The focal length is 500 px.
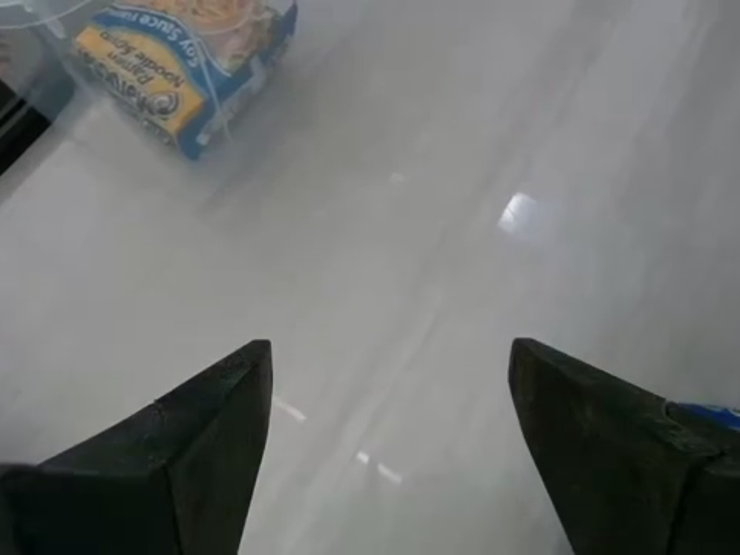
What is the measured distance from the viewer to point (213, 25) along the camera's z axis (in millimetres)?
295

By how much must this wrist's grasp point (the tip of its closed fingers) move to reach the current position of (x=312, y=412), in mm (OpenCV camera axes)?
(-33, 44, 125)

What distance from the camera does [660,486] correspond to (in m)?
0.064

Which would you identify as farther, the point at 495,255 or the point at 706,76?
the point at 706,76

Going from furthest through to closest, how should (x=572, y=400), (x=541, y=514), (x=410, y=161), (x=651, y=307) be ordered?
(x=410, y=161)
(x=651, y=307)
(x=541, y=514)
(x=572, y=400)

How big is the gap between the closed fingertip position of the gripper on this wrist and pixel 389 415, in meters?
0.130

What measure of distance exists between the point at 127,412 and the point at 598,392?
23.1 cm

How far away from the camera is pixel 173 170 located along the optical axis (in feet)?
0.996

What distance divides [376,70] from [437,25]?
0.054 metres

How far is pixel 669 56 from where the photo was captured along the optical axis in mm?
307

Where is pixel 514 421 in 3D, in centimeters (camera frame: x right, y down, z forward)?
(6.4, 6.5, 22.6)

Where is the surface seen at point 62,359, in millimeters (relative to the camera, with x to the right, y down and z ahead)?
(-164, 44, 256)

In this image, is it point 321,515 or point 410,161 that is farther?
point 410,161

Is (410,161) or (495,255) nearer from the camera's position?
(495,255)

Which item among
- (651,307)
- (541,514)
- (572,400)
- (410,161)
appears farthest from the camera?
(410,161)

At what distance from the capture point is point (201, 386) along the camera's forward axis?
0.080 metres

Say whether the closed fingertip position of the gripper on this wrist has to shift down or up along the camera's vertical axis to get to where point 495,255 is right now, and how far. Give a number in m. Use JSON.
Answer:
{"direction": "up", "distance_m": 0.032}

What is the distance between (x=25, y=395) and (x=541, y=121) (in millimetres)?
321

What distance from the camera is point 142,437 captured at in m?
0.063

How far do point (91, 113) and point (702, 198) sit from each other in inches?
14.72

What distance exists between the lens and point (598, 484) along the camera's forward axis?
7.7cm

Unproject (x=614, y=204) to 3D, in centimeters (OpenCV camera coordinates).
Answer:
(12.9, -3.9, 26.8)

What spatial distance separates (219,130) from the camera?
11.59 inches

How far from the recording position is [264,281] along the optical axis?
26.6 centimetres

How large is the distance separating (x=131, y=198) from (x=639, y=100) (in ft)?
1.001

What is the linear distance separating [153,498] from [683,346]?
0.246 metres

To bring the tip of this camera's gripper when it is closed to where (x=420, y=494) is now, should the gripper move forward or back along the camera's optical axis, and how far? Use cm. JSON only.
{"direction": "forward", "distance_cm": 10.7}
